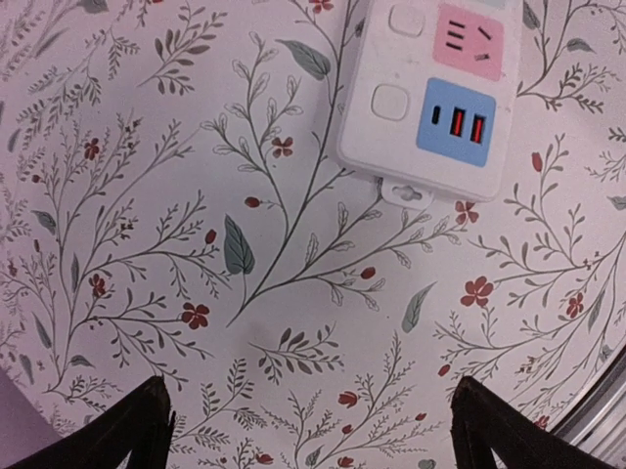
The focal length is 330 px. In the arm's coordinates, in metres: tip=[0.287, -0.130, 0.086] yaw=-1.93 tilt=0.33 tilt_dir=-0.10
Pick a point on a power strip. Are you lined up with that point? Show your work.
Power strip: at (428, 111)
Where the gripper would land: (325, 309)
Error right in the image ~ 0.045 m
Error up in the image ~ 0.099 m
Image right, in the arm's axes = (cos(yaw), sin(yaw)) = (cos(-1.93), sin(-1.93)) = (-0.352, -0.936)
Image up, in the arm's axes = (-sin(yaw), cos(yaw)) = (0.936, -0.352)
Move = error right * image right + error up * image up = 0.045 * (-0.352, -0.936) + 0.099 * (0.936, -0.352) = (0.077, -0.077) m
New position = tip + move = (0.287, -0.130) + (0.077, -0.077) = (0.364, -0.207) m
Length of the move = sqrt(0.077**2 + (-0.077)**2) = 0.109 m
Lined up (within 0.02 m)? 0.109 >= 0.02, so no
